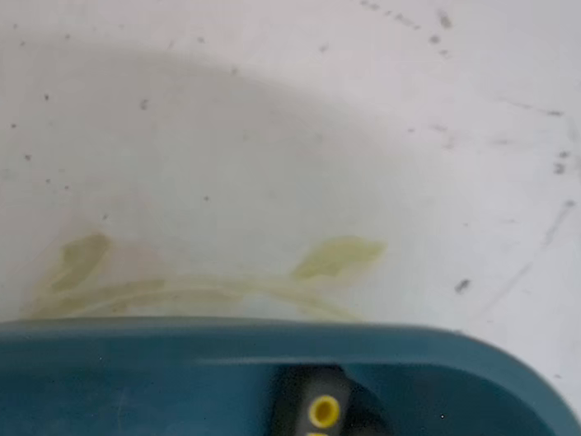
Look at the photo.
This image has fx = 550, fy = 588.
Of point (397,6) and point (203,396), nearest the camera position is point (203,396).
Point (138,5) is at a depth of 14.3 cm.
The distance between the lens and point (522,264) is 19.8 cm.
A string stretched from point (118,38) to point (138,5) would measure 1.0 cm.
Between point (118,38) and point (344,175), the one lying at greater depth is point (344,175).
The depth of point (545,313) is 20.3 cm.
